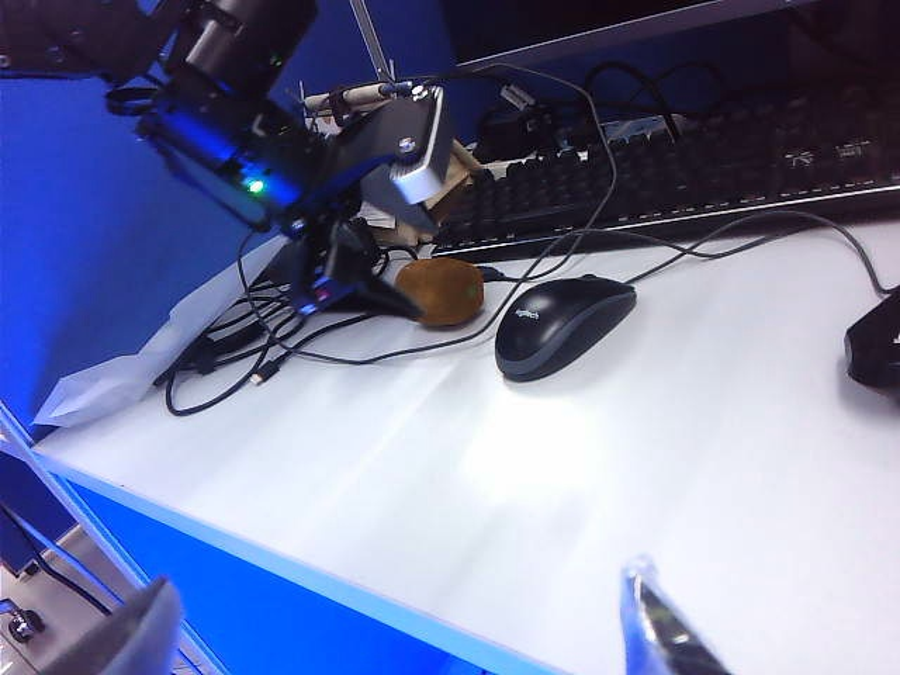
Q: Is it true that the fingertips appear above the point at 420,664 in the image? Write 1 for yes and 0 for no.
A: 1
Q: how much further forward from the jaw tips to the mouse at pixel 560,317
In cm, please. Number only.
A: 28.5
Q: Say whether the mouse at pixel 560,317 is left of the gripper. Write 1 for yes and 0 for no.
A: 0
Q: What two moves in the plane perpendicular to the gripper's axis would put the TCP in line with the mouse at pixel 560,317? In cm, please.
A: right: 6.7, down: 11.7
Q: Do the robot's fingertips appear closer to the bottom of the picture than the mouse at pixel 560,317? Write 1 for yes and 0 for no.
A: 1
